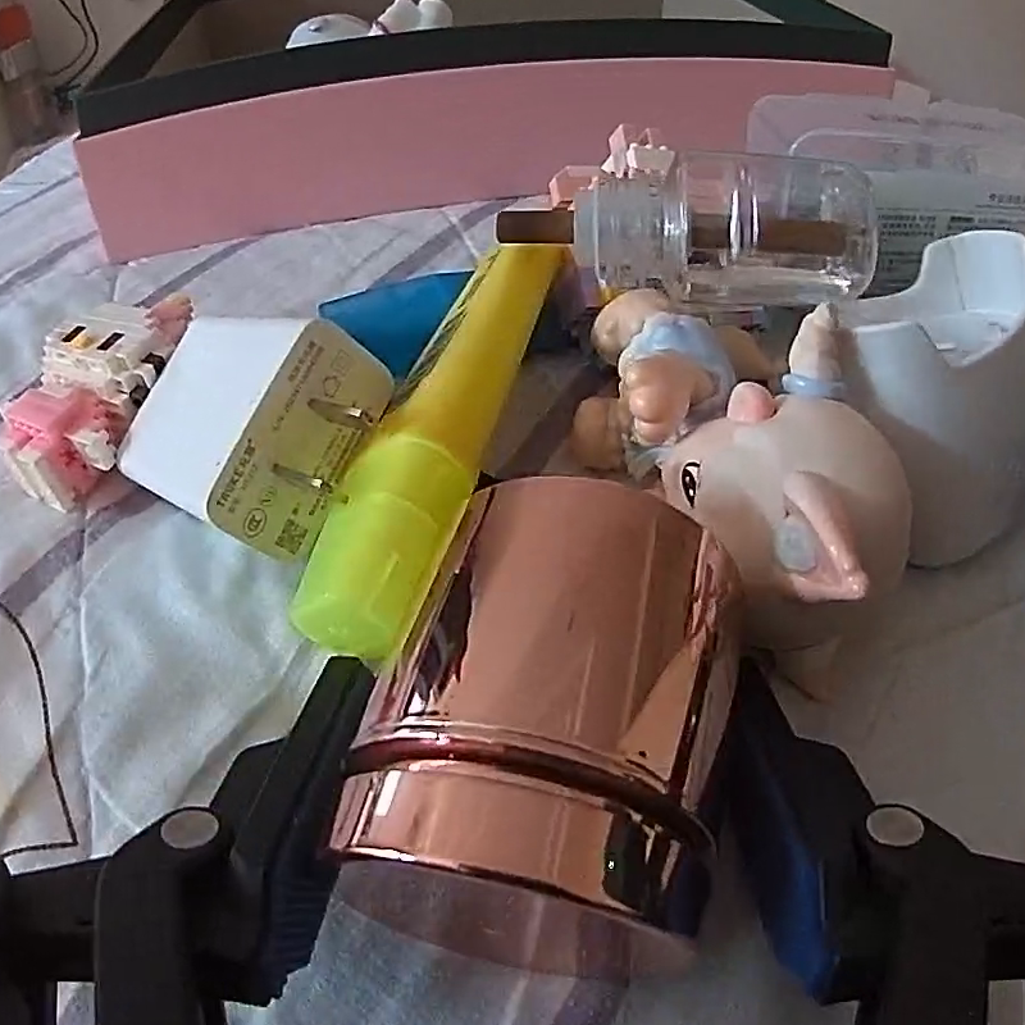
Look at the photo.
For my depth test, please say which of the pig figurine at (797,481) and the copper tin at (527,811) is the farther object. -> the pig figurine
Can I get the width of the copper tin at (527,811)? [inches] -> 1.6in
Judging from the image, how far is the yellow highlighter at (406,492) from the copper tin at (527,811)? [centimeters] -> 5.8cm
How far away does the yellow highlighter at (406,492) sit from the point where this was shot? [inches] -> 4.7in
